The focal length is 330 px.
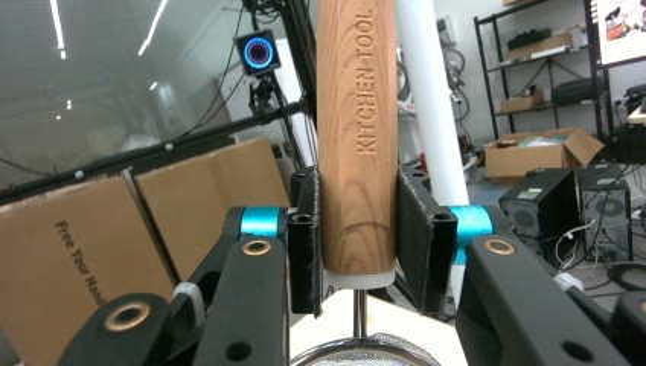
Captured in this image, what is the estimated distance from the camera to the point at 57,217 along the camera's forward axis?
4.614 feet

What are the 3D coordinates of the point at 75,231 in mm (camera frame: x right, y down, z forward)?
(-1087, 214, 1444)

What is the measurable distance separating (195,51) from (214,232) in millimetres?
1352

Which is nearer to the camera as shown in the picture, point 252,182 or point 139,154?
point 139,154

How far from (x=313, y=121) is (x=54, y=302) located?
135.1 centimetres

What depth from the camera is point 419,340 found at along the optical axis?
0.475 m

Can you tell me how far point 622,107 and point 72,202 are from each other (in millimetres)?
3344

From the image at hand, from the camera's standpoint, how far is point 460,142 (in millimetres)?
3074

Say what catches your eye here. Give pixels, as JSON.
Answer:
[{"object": "handle", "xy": [355, 130]}]

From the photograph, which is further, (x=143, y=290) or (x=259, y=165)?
(x=259, y=165)

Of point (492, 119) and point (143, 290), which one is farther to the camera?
point (492, 119)

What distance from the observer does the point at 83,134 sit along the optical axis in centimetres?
199.7

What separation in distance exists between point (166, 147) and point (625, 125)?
108.63 inches

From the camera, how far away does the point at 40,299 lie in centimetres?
138.2

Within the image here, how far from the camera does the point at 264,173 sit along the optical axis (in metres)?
1.990

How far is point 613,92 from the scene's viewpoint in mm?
2318

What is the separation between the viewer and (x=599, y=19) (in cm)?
113.5

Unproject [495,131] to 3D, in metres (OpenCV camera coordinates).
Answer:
(1.527, -0.445, 2.910)
